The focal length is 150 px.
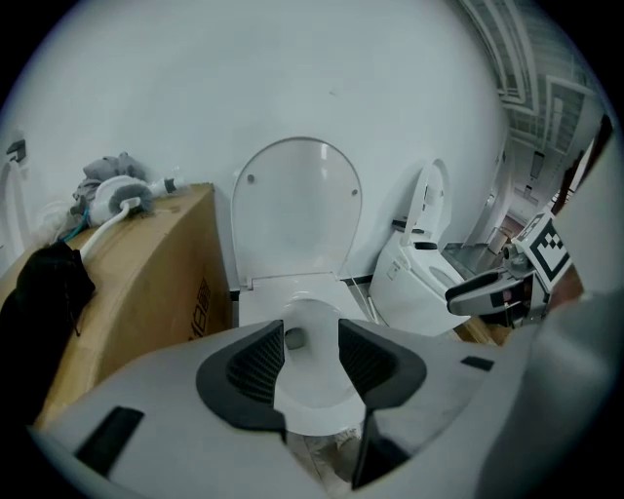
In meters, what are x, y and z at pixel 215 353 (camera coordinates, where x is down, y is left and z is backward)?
(0.059, 0.054, -0.065)

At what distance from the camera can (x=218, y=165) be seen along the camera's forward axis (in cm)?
42.4

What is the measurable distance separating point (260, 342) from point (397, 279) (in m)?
0.86

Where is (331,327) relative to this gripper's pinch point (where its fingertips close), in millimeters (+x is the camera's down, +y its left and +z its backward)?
(220, -61, -360)

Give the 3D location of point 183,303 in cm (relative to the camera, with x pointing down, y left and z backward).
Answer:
(11.0, 25.3, -23.1)

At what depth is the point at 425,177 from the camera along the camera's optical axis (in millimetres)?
632

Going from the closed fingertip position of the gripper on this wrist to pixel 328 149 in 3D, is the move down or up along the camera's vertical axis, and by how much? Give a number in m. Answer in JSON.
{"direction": "up", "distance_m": 0.298}

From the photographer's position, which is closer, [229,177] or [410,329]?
[229,177]

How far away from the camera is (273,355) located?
3.94 inches

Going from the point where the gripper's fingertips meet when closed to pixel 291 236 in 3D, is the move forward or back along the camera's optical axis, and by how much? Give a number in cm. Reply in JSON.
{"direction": "forward", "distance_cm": 29.4}

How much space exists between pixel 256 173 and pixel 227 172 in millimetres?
251

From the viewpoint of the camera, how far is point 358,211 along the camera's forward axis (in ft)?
1.42

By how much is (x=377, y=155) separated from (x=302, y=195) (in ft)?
1.66

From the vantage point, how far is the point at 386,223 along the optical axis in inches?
33.72

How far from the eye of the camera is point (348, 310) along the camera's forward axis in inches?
17.06

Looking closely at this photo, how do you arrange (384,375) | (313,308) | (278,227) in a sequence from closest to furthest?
(384,375)
(278,227)
(313,308)

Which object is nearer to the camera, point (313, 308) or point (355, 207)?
point (355, 207)

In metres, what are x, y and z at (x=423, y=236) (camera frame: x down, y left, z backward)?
(-0.083, -0.753, -0.844)

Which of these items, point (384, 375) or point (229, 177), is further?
point (229, 177)

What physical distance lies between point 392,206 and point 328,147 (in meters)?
0.65

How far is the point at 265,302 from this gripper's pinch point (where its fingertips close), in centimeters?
32.6

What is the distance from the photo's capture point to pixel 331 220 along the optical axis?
1.384 feet

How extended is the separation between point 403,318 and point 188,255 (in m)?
1.02

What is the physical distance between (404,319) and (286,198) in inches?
35.19

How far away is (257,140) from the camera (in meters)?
0.42

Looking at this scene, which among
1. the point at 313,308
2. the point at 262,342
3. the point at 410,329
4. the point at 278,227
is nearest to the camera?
the point at 262,342

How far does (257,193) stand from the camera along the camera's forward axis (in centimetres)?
32.0
